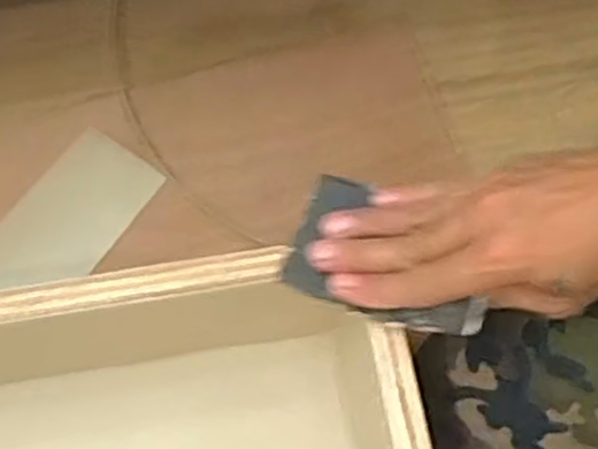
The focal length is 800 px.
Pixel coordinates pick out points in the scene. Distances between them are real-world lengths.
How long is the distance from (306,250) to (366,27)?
33.1 cm

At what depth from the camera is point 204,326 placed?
0.59 m

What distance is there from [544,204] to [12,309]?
29.4cm

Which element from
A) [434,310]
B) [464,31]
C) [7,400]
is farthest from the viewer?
[464,31]

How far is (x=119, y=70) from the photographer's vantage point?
68.8 cm

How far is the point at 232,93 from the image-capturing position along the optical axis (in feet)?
2.21

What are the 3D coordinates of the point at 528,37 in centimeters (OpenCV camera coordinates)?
(21.0, -17.1, 74.1)

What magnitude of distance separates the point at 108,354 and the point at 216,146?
189 millimetres

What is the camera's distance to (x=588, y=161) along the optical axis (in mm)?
417

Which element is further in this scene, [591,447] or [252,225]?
[252,225]

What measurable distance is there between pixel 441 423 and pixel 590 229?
174 mm

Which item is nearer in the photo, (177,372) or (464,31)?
(177,372)

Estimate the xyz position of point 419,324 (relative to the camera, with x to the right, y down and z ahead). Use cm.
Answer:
(6.5, 5.4, 43.4)

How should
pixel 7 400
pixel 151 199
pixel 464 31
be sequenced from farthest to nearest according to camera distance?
pixel 464 31, pixel 151 199, pixel 7 400

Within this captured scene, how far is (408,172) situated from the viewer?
0.66 meters

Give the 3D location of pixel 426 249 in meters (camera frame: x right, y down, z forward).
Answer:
(0.069, 0.014, 0.441)

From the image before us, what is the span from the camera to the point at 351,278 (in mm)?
453

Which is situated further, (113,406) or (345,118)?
(345,118)

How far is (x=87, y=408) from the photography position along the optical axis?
57.8 centimetres

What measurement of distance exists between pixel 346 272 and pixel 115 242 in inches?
9.69

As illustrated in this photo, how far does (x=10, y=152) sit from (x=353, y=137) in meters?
0.28

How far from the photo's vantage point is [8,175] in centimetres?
64.8

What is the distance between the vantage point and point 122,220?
2.087 feet
